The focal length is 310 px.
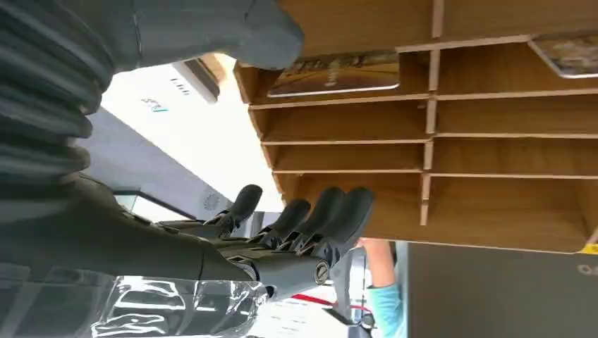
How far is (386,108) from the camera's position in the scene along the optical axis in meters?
0.186

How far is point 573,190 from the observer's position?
0.668ft

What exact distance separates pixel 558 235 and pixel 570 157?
0.057 m

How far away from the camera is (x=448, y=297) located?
0.280 metres

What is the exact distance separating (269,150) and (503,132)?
0.134 meters

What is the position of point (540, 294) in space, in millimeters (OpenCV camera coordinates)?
(214, 110, 268)

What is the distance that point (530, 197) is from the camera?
0.681ft

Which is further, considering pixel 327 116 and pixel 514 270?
pixel 514 270

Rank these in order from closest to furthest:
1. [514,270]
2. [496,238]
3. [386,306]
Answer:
[496,238]
[514,270]
[386,306]

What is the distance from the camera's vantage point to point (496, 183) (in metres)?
0.218

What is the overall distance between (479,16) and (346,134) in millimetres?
85

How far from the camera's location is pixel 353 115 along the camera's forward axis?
0.621 ft

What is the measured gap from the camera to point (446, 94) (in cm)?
15.0

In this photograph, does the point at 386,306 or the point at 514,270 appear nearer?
the point at 514,270

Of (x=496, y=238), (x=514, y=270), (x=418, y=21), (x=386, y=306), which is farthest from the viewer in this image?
(x=386, y=306)

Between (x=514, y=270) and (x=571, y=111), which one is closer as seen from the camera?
(x=571, y=111)

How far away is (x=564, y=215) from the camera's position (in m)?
0.197

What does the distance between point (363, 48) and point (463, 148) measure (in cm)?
9.0

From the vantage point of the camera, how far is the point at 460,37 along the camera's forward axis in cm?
13.3

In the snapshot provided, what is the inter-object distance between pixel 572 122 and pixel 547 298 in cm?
19.7

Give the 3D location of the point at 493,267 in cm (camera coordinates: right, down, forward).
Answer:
(18.4, 9.1, 28.6)

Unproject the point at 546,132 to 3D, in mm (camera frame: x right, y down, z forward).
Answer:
(123, -19, 151)
